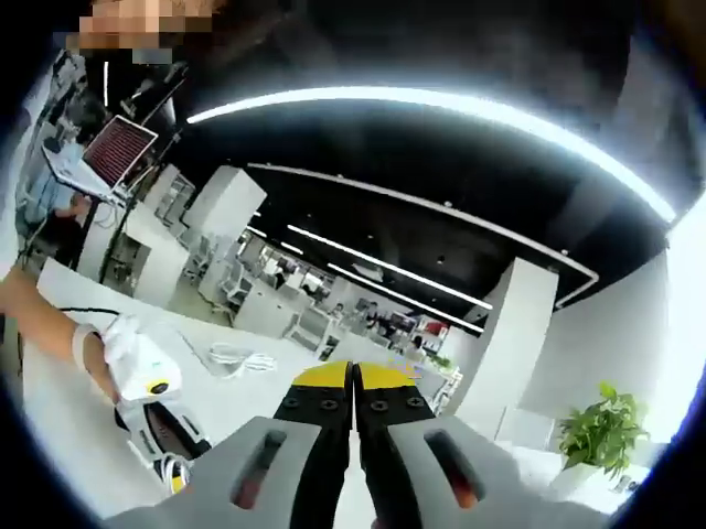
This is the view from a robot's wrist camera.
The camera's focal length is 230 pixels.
### Need the closer of pixel (509,418) and pixel (367,321) to the camera. Tell me briefly.
Pixel (509,418), it seems.

### Which is the far one, pixel (452,445) or pixel (357,238)? Tell me briefly.
Pixel (357,238) is further away.

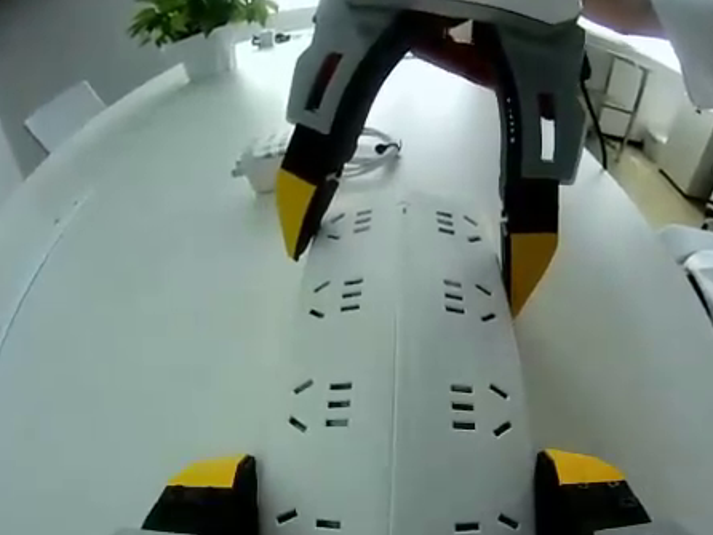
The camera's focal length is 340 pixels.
### Need the closer of pixel (210,217) and pixel (310,505) to the camera. Tell me briefly.
Pixel (310,505), it seems.

### Which is the far one, pixel (405,273) or pixel (480,345)? Tell me briefly.
Pixel (405,273) is further away.

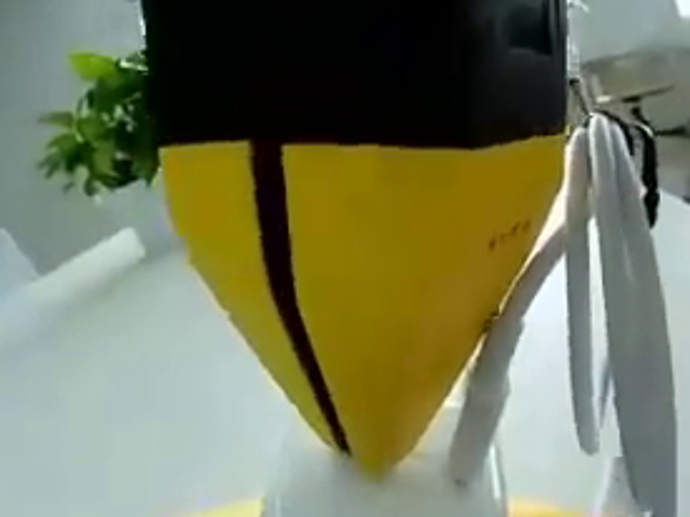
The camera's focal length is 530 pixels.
### Need the closer of pixel (405,422) and pixel (199,440) to the camera. Tell me briefly.
Pixel (405,422), it seems.

### Which is the far one, pixel (540,299) or pixel (626,417)? Tell me briefly.
Pixel (540,299) is further away.

